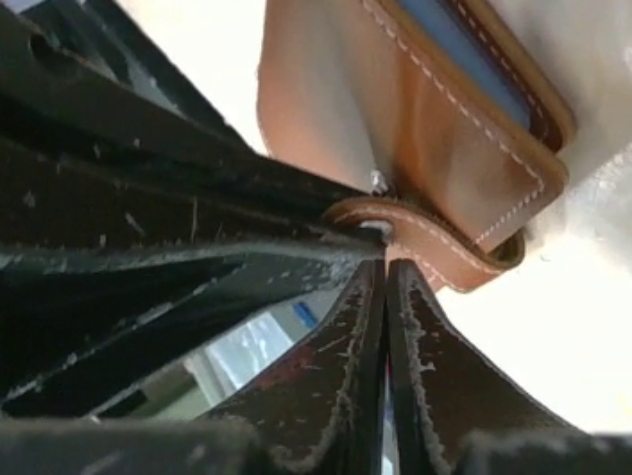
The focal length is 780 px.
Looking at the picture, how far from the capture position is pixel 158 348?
0.17 metres

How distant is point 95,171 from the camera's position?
125 millimetres

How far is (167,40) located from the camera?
0.34 metres

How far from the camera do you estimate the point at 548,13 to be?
117mm

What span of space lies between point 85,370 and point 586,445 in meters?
0.14

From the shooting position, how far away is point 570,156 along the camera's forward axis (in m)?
0.13

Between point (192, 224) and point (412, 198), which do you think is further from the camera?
point (412, 198)

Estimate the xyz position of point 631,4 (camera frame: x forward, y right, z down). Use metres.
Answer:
(0.101, 0.044, -0.032)

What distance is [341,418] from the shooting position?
79 millimetres

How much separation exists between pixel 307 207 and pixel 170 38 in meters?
0.20

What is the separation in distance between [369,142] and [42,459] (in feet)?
0.42

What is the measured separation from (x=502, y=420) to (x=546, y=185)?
61 millimetres

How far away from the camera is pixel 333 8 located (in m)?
0.14

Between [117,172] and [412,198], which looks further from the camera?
[412,198]

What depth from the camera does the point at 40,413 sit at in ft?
0.51

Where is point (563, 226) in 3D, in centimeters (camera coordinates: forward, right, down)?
(14.8, 4.9, -0.2)

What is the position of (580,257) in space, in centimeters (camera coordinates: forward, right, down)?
(14.9, 5.3, 0.4)

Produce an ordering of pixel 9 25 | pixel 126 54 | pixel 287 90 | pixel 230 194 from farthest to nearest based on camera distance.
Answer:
pixel 126 54, pixel 287 90, pixel 230 194, pixel 9 25

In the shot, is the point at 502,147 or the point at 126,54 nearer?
the point at 502,147

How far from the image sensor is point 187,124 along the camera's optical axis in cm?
14.3

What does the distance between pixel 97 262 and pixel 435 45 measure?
0.212 feet

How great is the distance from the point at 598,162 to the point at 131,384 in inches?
4.01

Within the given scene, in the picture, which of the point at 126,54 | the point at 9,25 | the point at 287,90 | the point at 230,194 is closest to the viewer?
the point at 9,25
